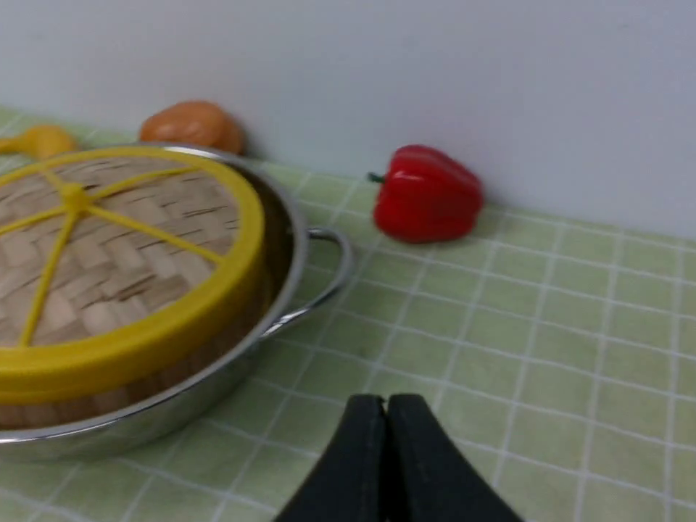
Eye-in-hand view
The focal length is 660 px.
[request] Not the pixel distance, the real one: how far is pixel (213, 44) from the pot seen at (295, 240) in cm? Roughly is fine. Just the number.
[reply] 23
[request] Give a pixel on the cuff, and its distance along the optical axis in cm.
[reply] cuff not found
